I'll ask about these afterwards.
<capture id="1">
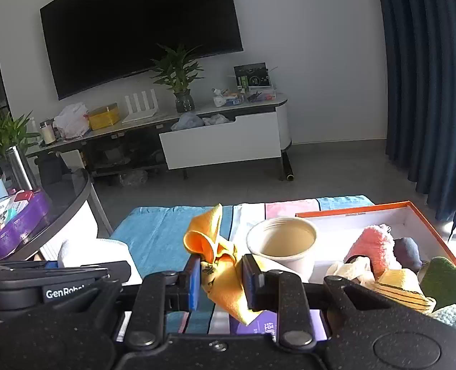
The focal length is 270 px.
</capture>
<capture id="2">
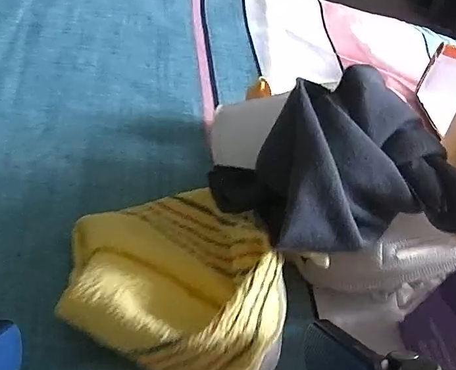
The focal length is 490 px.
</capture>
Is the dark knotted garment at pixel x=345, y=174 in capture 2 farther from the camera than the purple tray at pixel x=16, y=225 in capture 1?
No.
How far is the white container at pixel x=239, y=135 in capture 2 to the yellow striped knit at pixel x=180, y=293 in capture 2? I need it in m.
0.09m.
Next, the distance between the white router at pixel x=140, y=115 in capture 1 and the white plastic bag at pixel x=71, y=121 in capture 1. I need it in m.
0.46m.
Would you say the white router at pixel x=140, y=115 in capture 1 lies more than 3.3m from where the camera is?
No.
